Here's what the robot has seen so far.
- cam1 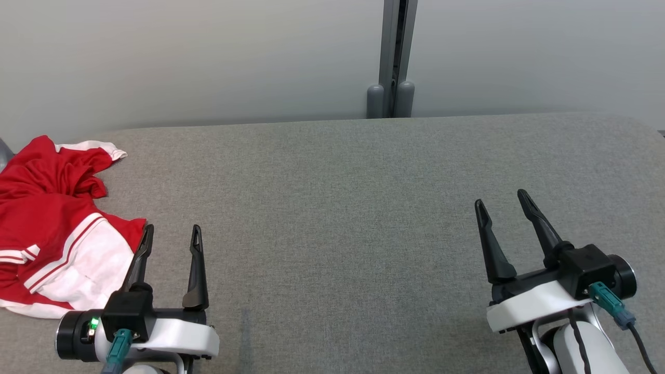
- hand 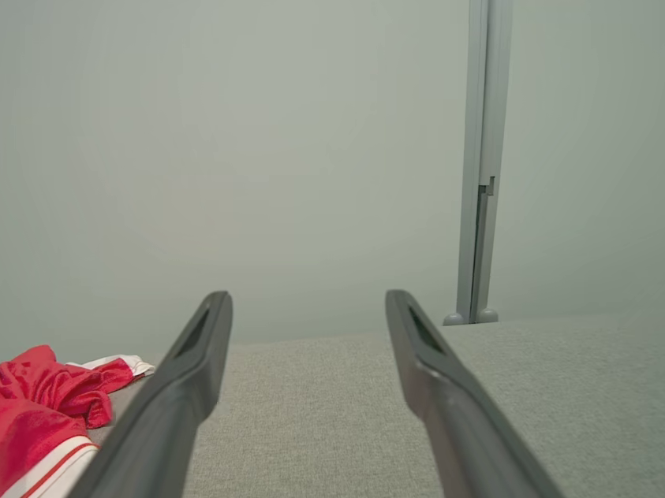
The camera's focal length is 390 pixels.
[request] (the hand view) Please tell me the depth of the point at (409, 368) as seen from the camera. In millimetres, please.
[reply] 85 mm.
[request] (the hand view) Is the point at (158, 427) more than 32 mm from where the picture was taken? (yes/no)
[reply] Yes.
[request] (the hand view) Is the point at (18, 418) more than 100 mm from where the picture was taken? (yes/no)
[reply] Yes.
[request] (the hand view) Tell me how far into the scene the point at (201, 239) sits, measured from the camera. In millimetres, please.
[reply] 684 mm.
